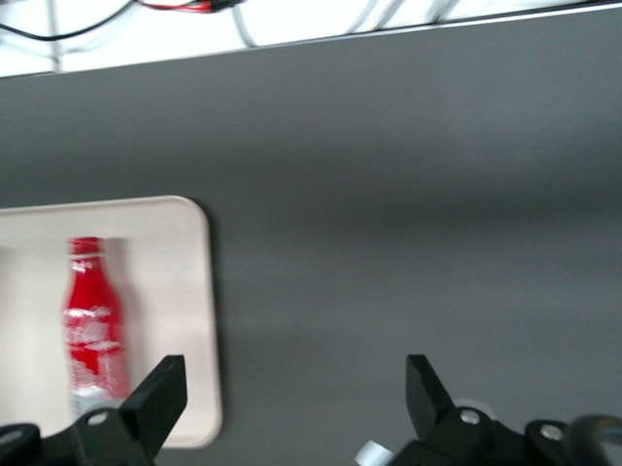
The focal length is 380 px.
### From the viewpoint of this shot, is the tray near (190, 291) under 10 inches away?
nope

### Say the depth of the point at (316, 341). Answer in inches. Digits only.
15.3

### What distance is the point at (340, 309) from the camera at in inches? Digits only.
15.2

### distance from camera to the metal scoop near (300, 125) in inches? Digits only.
not in the image

